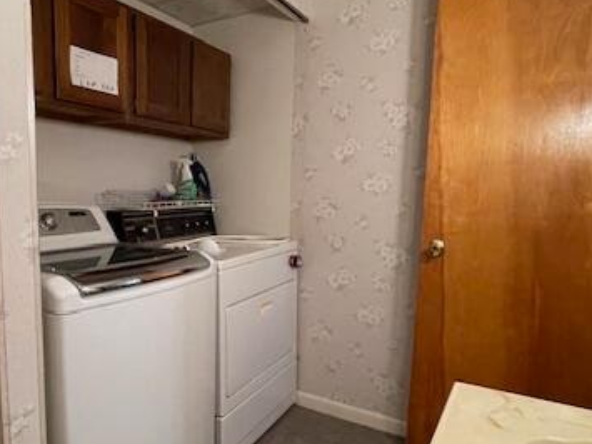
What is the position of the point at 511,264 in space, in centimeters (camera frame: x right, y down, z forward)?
(80, 18, 177)

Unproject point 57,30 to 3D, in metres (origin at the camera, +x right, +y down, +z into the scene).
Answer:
(-0.82, -0.64, 1.33)

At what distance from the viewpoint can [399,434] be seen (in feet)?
6.97

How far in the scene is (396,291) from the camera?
6.96ft

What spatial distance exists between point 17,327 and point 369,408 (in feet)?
5.93

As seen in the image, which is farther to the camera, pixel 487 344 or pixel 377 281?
pixel 377 281

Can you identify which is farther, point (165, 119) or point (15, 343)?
point (165, 119)

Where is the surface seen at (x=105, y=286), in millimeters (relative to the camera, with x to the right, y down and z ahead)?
(-526, 178, 1057)

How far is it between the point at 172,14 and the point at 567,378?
2473mm

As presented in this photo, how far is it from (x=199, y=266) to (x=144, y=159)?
100 centimetres

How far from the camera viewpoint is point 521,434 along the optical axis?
85cm

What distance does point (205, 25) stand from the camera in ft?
7.98

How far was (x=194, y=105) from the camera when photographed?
203cm

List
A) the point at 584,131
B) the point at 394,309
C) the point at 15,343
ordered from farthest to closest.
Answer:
the point at 394,309, the point at 584,131, the point at 15,343

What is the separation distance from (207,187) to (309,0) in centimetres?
109

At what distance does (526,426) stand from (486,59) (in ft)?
4.53

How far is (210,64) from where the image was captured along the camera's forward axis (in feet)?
7.12

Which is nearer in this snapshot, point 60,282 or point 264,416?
point 60,282

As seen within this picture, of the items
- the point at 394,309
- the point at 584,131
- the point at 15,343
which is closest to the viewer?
the point at 15,343

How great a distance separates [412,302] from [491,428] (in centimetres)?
125

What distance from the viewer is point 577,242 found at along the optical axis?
67.0 inches

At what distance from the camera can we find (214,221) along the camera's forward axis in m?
2.38

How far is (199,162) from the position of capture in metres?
2.44
